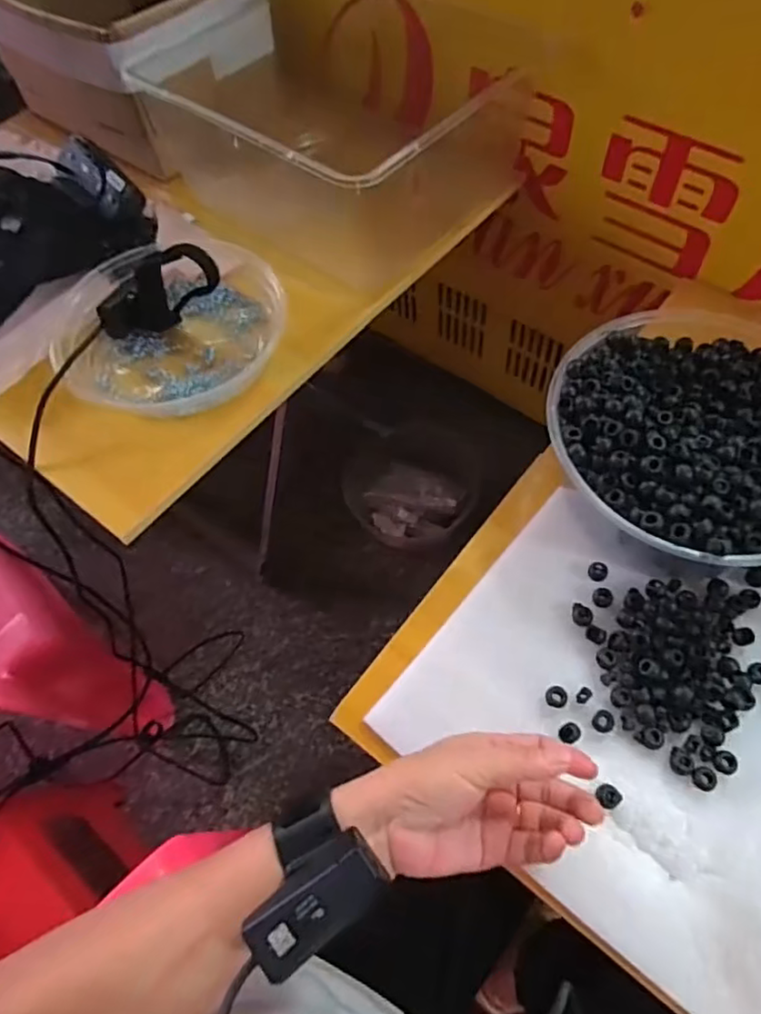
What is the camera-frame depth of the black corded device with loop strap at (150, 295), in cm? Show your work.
Opposite edges: (110, 337), (204, 250)
Actual size parallel to the image plane ≈ 12.9 cm
Size in the image = √((204 − 110)² + (337 − 250)²) = 128 px
Focal length ≈ 610 px
Depth = focal length × actual size / size in the image = 610 × 12.9 / 128 = 61.5 cm
